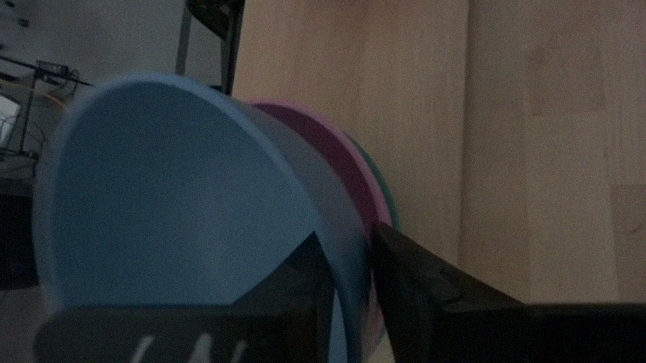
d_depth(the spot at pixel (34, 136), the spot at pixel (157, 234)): 1873 millimeters
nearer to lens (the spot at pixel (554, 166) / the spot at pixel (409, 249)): the spot at pixel (409, 249)
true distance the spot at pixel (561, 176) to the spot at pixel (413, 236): 107 millimeters
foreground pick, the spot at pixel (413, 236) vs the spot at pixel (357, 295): the spot at pixel (357, 295)
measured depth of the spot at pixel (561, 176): 214 millimeters
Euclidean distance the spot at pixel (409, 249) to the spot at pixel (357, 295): 18 millimeters
